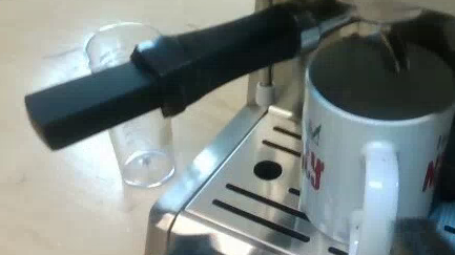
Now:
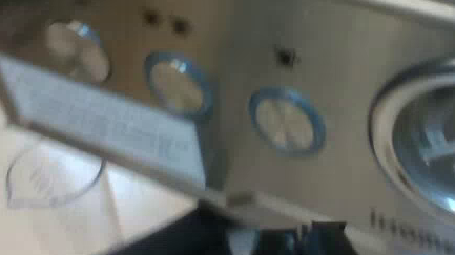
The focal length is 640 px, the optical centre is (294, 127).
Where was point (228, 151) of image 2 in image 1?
out of view
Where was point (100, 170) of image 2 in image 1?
hidden
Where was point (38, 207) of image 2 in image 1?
hidden
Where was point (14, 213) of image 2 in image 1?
hidden
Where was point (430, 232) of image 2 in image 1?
out of view
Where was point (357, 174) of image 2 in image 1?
out of view
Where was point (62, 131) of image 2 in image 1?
out of view
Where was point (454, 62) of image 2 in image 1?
out of view
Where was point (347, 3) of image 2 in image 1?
out of view
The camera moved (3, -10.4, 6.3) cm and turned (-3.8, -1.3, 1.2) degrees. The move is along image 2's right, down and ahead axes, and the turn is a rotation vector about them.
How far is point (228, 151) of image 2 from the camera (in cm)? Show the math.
In image 1: out of view, so can't triangulate
Depth ~ 16.8 cm
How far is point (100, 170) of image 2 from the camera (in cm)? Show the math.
In image 1: hidden, so can't triangulate
Depth ~ 35.3 cm
